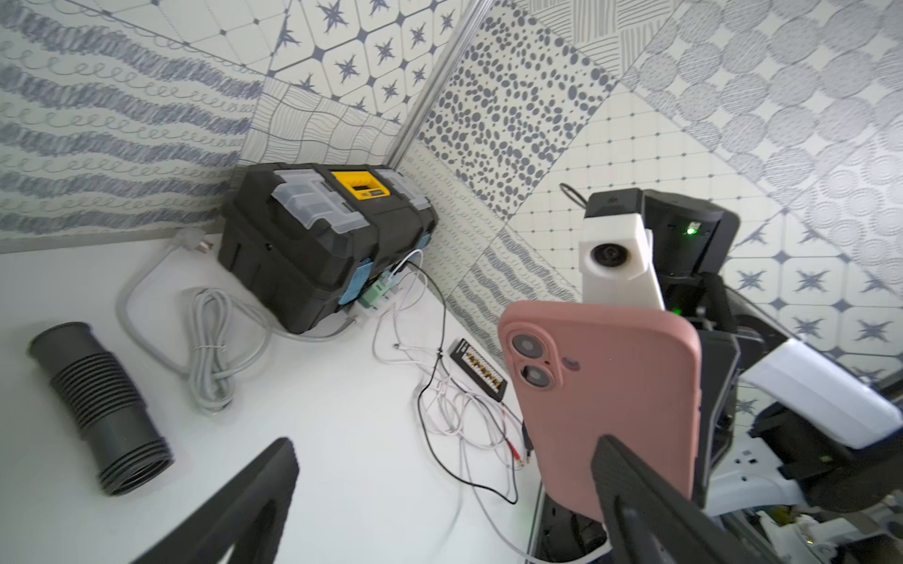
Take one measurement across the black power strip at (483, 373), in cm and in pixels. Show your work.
Real size ≈ 14.5 cm
Opposite edges: (456, 346), (504, 394)
Size in the image = √((504 − 456)² + (394 − 346)²) = 68 px
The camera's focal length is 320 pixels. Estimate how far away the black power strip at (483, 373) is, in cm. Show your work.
Distance from the camera = focal length × real size / size in the image = 320 × 14.5 / 68 = 68.2 cm
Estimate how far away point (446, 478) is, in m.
0.487
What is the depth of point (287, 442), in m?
0.091
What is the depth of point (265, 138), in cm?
54.4
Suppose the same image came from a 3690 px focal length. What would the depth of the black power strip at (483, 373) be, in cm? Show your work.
Distance from the camera = focal length × real size / size in the image = 3690 × 14.5 / 68 = 786.8 cm
